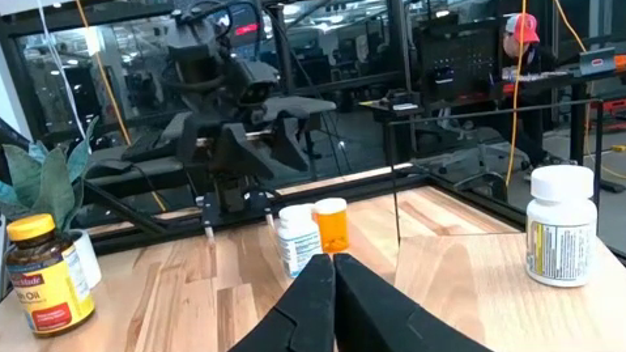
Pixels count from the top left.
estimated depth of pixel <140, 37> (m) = 3.23
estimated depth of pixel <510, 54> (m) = 2.47
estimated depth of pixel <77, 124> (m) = 3.25
